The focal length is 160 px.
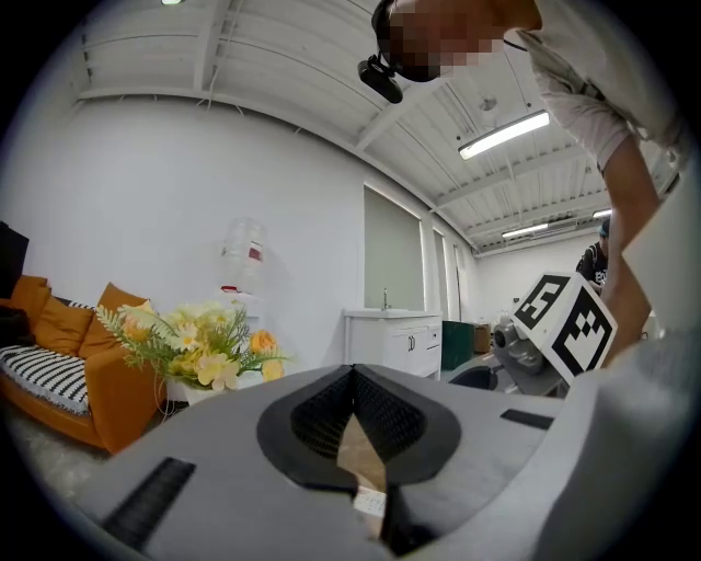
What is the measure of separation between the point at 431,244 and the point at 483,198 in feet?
5.114

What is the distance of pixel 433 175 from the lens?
229.9 cm

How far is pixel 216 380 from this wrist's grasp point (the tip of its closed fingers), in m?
0.170

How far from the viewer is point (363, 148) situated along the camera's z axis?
1.736m

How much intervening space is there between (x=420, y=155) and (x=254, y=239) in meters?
2.459

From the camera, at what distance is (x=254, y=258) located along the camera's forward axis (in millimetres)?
932

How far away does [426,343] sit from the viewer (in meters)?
1.471

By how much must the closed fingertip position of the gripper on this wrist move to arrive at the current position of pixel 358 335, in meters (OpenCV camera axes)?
(0.059, 0.419, 1.265)

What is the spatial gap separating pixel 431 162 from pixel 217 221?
280.5 centimetres

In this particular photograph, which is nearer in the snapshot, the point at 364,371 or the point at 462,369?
the point at 364,371

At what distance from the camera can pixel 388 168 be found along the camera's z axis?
80.66 inches

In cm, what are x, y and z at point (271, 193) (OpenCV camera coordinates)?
(-71.0, -78.1, 128.7)

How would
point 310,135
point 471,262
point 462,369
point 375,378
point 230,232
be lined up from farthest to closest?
1. point 471,262
2. point 310,135
3. point 230,232
4. point 462,369
5. point 375,378

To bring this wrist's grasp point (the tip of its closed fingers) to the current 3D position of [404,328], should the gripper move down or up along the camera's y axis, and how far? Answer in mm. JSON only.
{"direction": "down", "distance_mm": 336}

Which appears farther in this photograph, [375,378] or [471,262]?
[471,262]

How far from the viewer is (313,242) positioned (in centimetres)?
148.0

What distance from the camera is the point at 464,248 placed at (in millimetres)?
4064

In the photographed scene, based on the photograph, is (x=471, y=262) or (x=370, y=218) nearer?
(x=370, y=218)

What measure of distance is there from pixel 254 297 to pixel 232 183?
3.382 ft

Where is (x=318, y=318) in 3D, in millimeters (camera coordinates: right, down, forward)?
(-284, 326, 1401)

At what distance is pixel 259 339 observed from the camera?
192 mm

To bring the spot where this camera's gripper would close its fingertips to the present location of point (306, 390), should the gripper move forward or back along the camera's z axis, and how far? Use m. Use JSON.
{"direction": "back", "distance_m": 0.039}

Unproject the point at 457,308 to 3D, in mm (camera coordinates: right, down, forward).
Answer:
(2490, 646, 3452)

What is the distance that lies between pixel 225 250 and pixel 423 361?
1.821 meters

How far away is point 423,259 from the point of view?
280.4 centimetres

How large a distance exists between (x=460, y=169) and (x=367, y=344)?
293.4cm

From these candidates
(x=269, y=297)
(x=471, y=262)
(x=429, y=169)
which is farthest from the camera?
(x=471, y=262)
